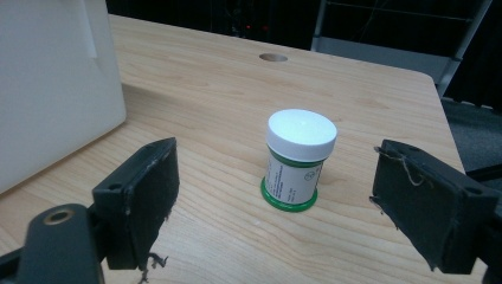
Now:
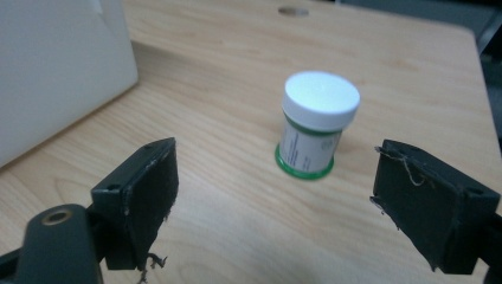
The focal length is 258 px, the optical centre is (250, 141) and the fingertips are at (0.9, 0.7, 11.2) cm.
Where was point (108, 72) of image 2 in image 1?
[98, 111]
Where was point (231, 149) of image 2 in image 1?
[218, 184]
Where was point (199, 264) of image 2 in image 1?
out of view
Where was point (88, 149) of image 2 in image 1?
[71, 187]
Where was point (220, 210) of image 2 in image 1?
[208, 244]
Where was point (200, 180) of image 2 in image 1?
[187, 215]
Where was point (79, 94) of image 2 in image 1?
[68, 131]
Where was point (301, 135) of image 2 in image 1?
[285, 167]
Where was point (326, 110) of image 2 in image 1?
[308, 142]
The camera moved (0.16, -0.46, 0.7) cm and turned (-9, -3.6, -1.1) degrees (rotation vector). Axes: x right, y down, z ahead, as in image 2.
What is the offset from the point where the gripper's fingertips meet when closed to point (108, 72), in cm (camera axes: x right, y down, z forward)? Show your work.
Match in image 1: (98, 111)
Lens distortion: small
Without the rotation = (98, 111) rotated by (9, 3.6, 1.1) degrees = (116, 68)
Disparity in x = 116 - 108 = 8 px, too small to triangulate
Depth ≈ 19.1 cm
Right of the camera = (x - centre x) × depth / focal length = (108 - 250) × 19.1 / 258 = -10.5 cm
Down from the camera = (y - centre y) × depth / focal length = (72 - 141) × 19.1 / 258 = -5.1 cm
From the fingertips = (right, down, depth) - fingertips = (-10.5, -5.1, 19.1) - (0.9, 0.7, 11.2) = (-11.4, -5.8, 7.9) cm
Between the fingers? no
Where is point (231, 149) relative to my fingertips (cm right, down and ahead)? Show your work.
Match in image 1: (218, 184)
Lens distortion: small
Without the rotation = (218, 184) rotated by (9, 3.6, 1.1) degrees = (234, 142)
Disparity in y = 142 - 149 = -7 px, too small to triangulate
Depth ≈ 18.0 cm
Right of the camera = (x - centre x) × depth / focal length = (231 - 250) × 18.0 / 258 = -1.3 cm
Down from the camera = (y - centre y) × depth / focal length = (149 - 141) × 18.0 / 258 = 0.6 cm
From the fingertips = (right, down, depth) - fingertips = (-1.3, 0.6, 18.0) - (0.9, 0.7, 11.2) = (-2.2, -0.1, 6.8) cm
Between the fingers? no
